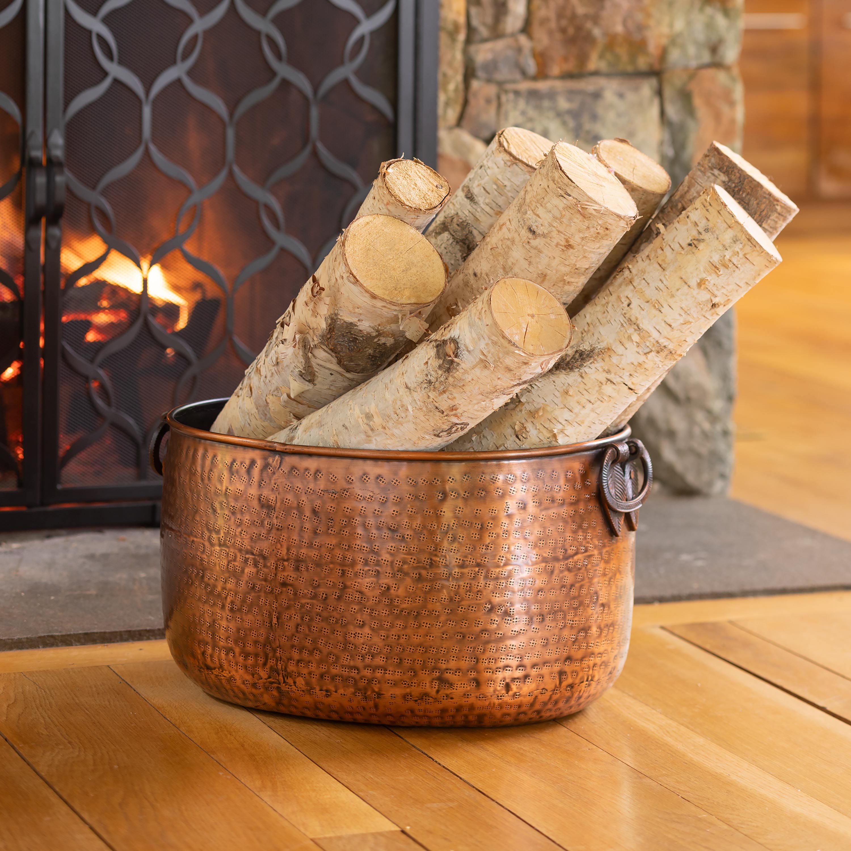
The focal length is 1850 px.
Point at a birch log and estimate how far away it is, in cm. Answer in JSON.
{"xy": [638, 327], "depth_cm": 169.8}
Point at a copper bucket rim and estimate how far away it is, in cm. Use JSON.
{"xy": [379, 453], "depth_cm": 165.5}
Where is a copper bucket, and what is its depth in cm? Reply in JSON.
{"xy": [399, 576], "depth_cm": 166.3}
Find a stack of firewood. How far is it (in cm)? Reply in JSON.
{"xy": [511, 297], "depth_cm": 160.0}
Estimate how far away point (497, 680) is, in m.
1.698
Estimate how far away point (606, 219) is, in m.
1.638
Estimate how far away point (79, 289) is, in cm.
233.7
